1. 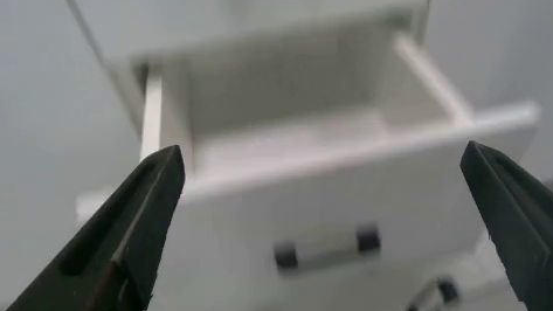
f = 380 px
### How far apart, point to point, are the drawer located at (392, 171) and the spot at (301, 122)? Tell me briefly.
31 cm or so.

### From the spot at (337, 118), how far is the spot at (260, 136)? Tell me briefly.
Around 12 cm, point to point.

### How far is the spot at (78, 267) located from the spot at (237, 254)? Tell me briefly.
24 cm

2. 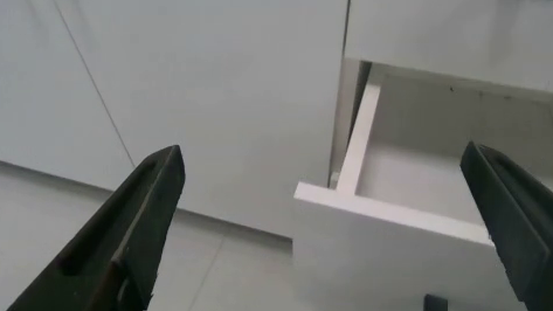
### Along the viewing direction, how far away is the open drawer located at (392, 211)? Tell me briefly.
About 28 cm from the camera.

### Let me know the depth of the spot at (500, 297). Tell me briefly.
About 30 cm.

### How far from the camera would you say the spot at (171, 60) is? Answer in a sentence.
The spot at (171, 60) sits about 50 cm away.

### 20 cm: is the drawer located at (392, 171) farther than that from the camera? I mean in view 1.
yes

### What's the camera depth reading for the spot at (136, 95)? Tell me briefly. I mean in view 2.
Around 57 cm.

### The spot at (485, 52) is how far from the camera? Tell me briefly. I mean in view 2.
Depth: 36 cm.

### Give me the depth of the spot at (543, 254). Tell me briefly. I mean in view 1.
Around 8 cm.

